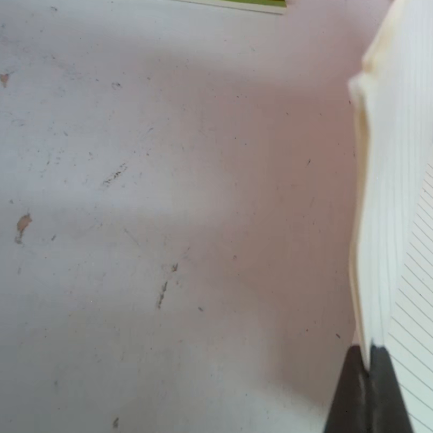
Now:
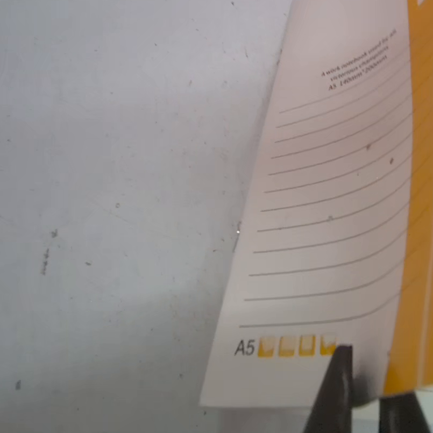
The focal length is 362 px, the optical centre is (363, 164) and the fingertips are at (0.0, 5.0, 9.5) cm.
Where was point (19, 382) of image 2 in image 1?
[118, 417]
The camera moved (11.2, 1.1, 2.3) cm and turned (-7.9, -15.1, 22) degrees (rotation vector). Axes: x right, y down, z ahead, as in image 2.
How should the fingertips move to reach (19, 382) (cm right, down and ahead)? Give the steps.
In image 1: (118, 417)
Lens distortion: small
Corrected for the turn = (118, 417) rotated by (7.9, 15.1, -22) degrees = (331, 374)
Shift in x = 331 - 19 = 312 px
Pixels from centre = 331 - 363 = -32 px
Depth = (focal length * move right - pixels from centre * move ahead) / shift = (362 * 11.2 - (-32) * 2.3) / 312 = (4054.4 - (-73.6)) / 312 = 4128 / 312 = 13.2 cm
Right of the camera ~ -12.6 cm
Down from the camera ~ 7.5 cm
From the fingertips = (right, down, depth) - fingertips = (-12.6, 7.5, 13.2) - (0.0, 5.0, 9.5) = (-12.6, 2.5, 3.7) cm
Between the fingers? no
